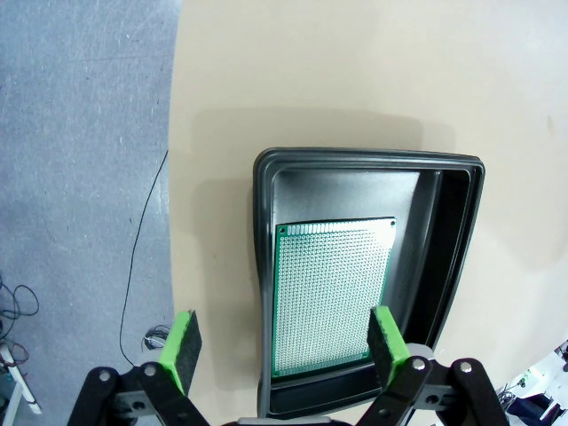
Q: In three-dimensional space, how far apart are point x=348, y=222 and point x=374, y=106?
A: 0.070 meters.
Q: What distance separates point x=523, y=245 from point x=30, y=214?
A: 1.294 meters.
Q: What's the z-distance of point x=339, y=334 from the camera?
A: 0.221 meters.
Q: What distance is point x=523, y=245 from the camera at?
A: 0.266 meters.
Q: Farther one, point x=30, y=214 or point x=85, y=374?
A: Point x=85, y=374.
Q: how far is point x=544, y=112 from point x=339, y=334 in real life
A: 0.277 meters.
